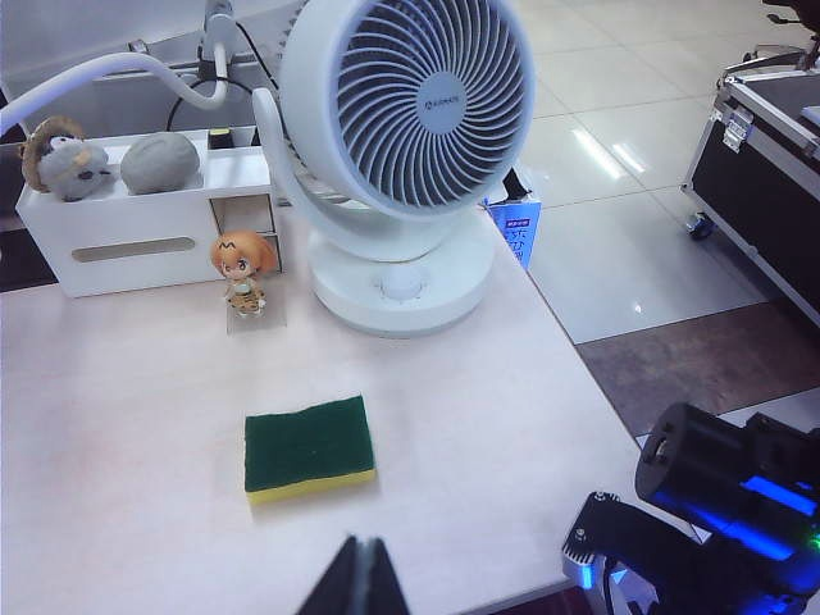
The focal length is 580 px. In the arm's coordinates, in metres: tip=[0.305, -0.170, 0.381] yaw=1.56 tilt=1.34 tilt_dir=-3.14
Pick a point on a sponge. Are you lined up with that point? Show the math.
Sponge: pixel (314, 449)
Spot straight below the gripper: below the picture
Offset right in the picture ≈ -0.092 m
Offset up in the picture ≈ 0.230 m
Picture right, in the arm's axes = (cos(yaw), sin(yaw)) = (cos(1.56), sin(1.56)) = (0.011, 1.000)
Picture up, in the arm's axes = (-sin(yaw), cos(yaw)) = (-1.000, 0.011)
Move = offset right · picture right + offset up · picture up = -0.092 · (0.011, 1.000) + 0.230 · (-1.000, 0.011) = (-0.231, -0.089) m
New position = tip + move = (0.305, -0.170) + (-0.231, -0.089) = (0.074, -0.259) m
Distance to move = √((-0.231)² + (-0.089)²) = 0.248 m
Lined up (within 0.02 m)? 0.248 ≥ 0.02, so no
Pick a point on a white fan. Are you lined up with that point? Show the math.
White fan: pixel (405, 99)
Spot straight below the gripper: below the picture
Offset right in the picture ≈ -0.012 m
Offset up in the picture ≈ 0.390 m
Picture right, in the arm's axes = (cos(yaw), sin(yaw)) = (cos(1.56), sin(1.56)) = (0.011, 1.000)
Picture up, in the arm's axes = (-sin(yaw), cos(yaw)) = (-1.000, 0.011)
Move = offset right · picture right + offset up · picture up = -0.012 · (0.011, 1.000) + 0.390 · (-1.000, 0.011) = (-0.390, -0.008) m
New position = tip + move = (0.305, -0.170) + (-0.390, -0.008) = (-0.085, -0.178) m
Distance to move = √((-0.390)² + (-0.008)²) = 0.390 m
Lined up (within 0.02 m)? 0.390 ≥ 0.02, so no
